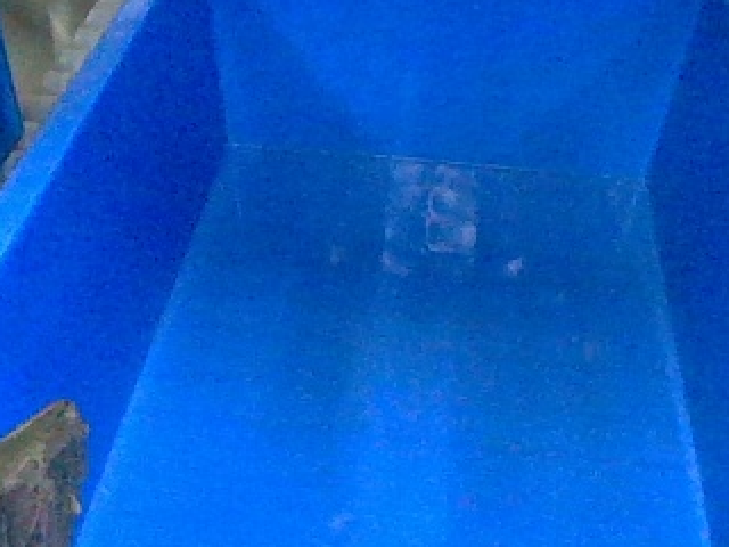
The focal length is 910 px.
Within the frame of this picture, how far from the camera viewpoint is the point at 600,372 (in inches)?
21.45

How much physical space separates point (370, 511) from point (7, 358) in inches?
7.91

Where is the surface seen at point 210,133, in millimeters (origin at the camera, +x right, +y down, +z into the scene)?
(-113, -103, 667)

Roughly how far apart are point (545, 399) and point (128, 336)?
240mm

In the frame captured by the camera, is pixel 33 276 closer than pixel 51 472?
No

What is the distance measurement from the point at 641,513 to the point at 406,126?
1.133 ft

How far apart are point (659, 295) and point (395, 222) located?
0.187 meters

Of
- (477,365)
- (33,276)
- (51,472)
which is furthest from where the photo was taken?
(477,365)

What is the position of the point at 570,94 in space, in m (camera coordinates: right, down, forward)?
(0.152, -0.132, 0.667)

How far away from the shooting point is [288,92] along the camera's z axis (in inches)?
27.19

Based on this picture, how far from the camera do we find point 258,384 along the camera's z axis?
0.535 metres

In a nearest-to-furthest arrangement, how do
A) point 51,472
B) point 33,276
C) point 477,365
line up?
point 51,472 → point 33,276 → point 477,365

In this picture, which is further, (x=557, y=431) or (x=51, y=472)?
(x=557, y=431)

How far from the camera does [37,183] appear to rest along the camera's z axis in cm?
39.3

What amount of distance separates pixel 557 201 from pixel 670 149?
8.9 centimetres

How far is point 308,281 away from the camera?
60.3cm

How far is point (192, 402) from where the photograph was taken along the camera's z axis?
1.712 ft

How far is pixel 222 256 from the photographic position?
0.617 meters

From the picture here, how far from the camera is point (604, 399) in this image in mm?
529

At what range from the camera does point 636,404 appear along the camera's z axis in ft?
1.726

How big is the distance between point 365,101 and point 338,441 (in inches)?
11.47

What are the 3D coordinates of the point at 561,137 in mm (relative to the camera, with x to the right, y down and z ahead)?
(149, -103, 685)
